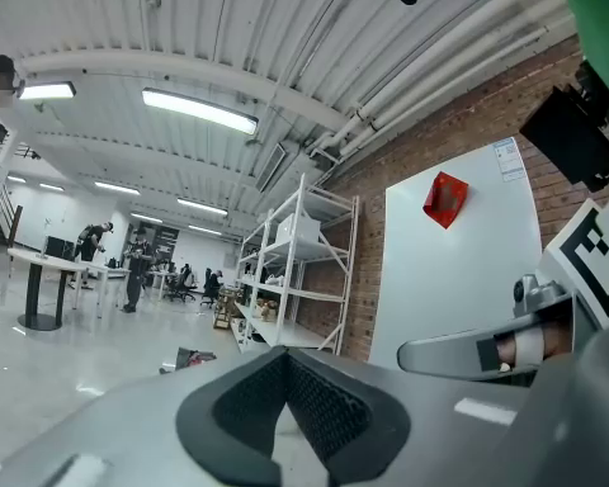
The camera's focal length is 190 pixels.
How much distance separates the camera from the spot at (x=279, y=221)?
It's about 99 inches away.
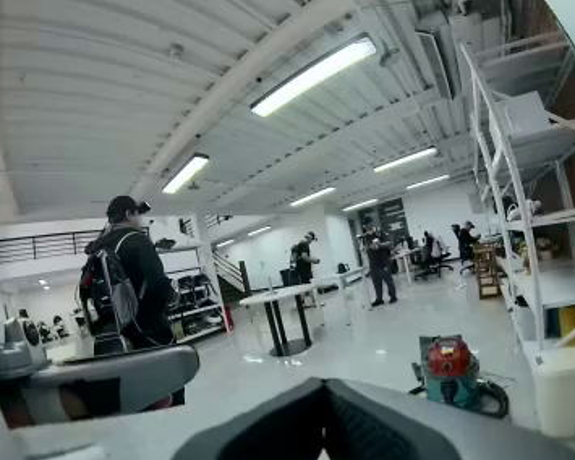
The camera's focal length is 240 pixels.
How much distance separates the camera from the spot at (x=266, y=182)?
It's about 182 inches away.
